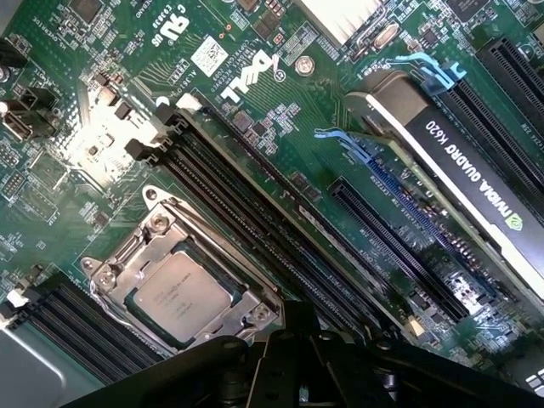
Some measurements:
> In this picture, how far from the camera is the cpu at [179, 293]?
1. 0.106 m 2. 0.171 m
2
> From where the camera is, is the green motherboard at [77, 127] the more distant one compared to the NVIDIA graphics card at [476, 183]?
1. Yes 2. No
1
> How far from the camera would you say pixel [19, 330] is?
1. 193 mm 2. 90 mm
1
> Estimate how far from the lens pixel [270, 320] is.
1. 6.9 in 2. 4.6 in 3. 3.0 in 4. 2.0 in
1
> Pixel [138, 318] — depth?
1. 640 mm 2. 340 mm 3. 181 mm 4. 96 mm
3
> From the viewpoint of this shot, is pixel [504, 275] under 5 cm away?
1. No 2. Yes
1
